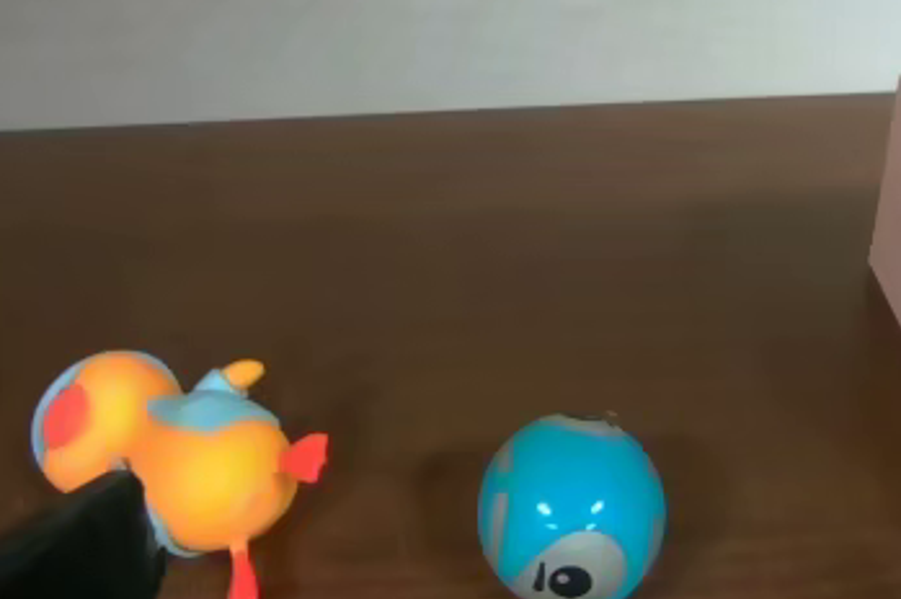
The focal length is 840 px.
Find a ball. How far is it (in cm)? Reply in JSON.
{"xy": [569, 486], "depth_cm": 24.4}
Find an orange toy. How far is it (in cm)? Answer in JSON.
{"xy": [202, 445], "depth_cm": 27.3}
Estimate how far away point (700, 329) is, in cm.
39.2
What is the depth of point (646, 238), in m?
0.461
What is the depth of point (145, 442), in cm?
27.8
